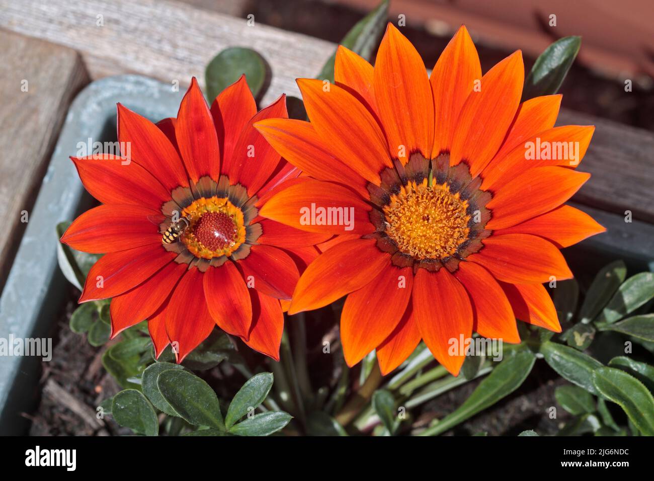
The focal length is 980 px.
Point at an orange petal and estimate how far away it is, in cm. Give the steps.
Pixel: (403, 96)
Opposite edges: (391, 24), (405, 161)
Apparent span = √((405 − 391)² + (161 − 24)²) = 138 px
True span ≈ 3.1 cm
Depth = focal length × true span / apparent span = 980 × 3.1 / 138 = 22.0 cm
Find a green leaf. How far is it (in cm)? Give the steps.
Pixel: (490, 389)
Opposite edges: (422, 435), (533, 354)
Apparent span = √((533 − 422)² + (435 − 354)²) = 137 px
True span ≈ 3.6 cm
Depth = focal length × true span / apparent span = 980 × 3.6 / 137 = 25.8 cm
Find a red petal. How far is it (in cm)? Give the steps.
Pixel: (228, 299)
Opposite edges: (218, 267), (241, 336)
Apparent span = √((241 − 218)² + (336 − 267)²) = 73 px
True span ≈ 1.6 cm
Depth = focal length × true span / apparent span = 980 × 1.6 / 73 = 21.5 cm
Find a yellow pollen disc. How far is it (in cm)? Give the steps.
Pixel: (427, 220)
Opposite edges: (384, 209), (468, 232)
Apparent span = √((468 − 384)² + (232 − 209)²) = 87 px
True span ≈ 2.2 cm
Depth = focal length × true span / apparent span = 980 × 2.2 / 87 = 24.8 cm
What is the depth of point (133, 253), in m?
0.226
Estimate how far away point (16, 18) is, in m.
0.317
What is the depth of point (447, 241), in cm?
24.0
